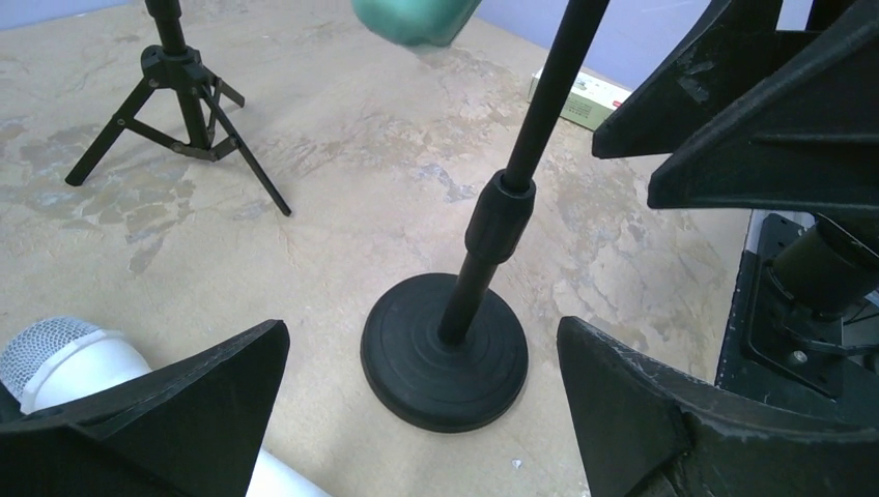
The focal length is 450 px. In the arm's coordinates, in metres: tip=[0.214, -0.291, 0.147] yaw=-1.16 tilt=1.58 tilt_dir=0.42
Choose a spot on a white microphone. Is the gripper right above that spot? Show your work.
White microphone: pixel (68, 359)
Spot straight below the gripper: (392, 461)
Gap right in the picture ≈ -0.155 m
Gap up in the picture ≈ 0.020 m
Picture right, in the arm's axes = (cos(yaw), sin(yaw)) = (cos(-1.16), sin(-1.16)) = (0.399, -0.917)
Picture up, in the arm's axes = (-sin(yaw), cos(yaw)) = (0.917, 0.399)
Move = gap right × picture right + gap up × picture up = -0.155 × (0.399, -0.917) + 0.020 × (0.917, 0.399) = (-0.044, 0.150) m
Goal = tip + move = (0.214, -0.291) + (-0.044, 0.150) = (0.170, -0.141) m
Distance to move = √((-0.044)² + 0.150²) = 0.156 m
Lined up (within 0.02 m)? 0.156 ≥ 0.02, so no
